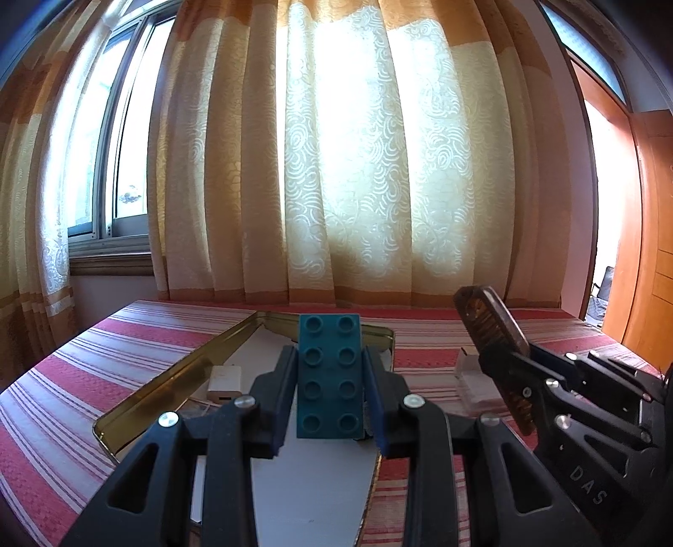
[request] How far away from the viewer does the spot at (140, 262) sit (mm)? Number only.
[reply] 537
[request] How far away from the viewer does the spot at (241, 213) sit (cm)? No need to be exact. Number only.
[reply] 46
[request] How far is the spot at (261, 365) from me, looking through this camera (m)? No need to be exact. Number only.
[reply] 0.30
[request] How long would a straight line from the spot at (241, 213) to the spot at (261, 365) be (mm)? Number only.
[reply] 302
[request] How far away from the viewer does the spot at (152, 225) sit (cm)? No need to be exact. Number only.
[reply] 47
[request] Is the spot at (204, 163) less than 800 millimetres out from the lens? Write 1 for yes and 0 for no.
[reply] 1
